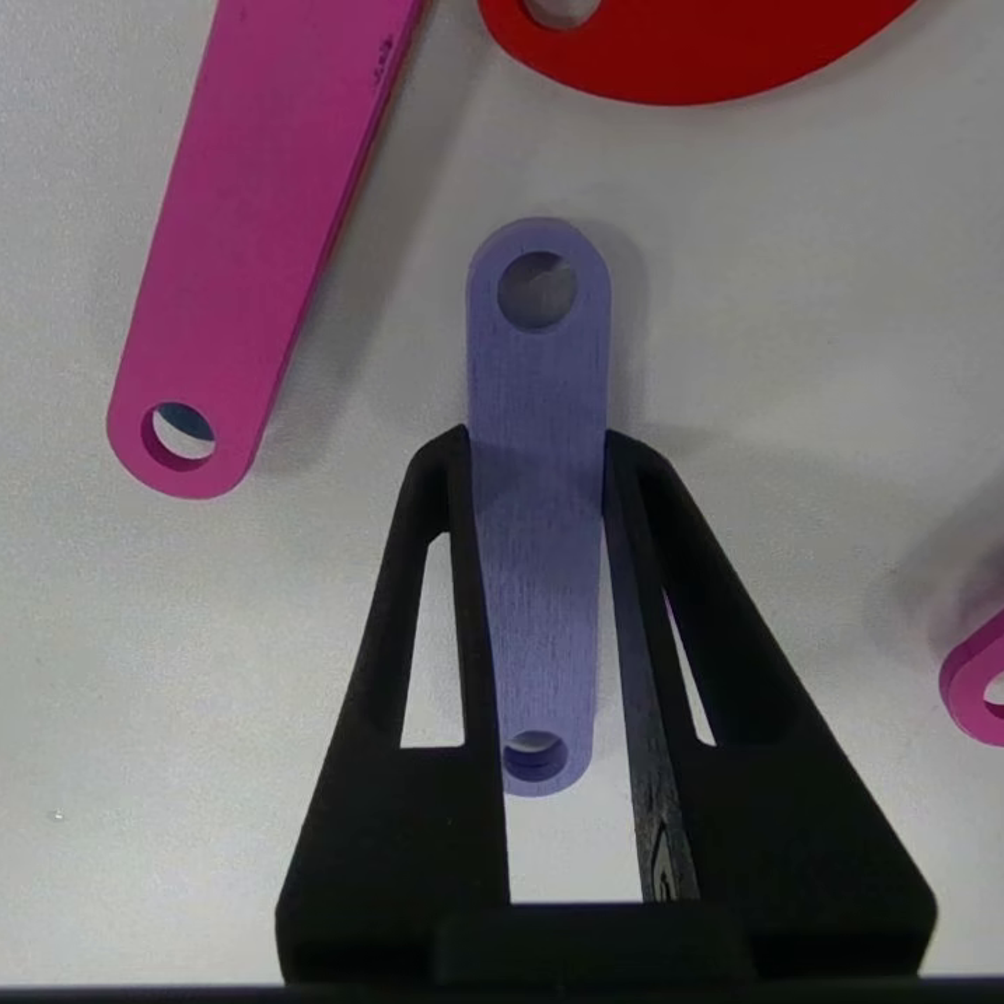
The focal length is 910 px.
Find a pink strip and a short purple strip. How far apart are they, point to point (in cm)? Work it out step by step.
Pink strip: pixel (256, 238), depth ≈ 10.7 cm
Short purple strip: pixel (538, 560), depth ≈ 11.9 cm
Difference in the image plane ≈ 5.2 cm
Depth difference = 11.9 - 10.7 = 1.2 cm
Total distance = sqrt(difference in the image plane^2 + depth difference^2) = sqrt(5.2^2 + 1.2^2) = 5.3 cm
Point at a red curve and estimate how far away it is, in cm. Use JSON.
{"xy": [689, 49], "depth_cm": 10.0}
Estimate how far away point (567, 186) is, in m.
0.11
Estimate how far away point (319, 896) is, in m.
0.07
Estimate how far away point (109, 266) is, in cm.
12.0
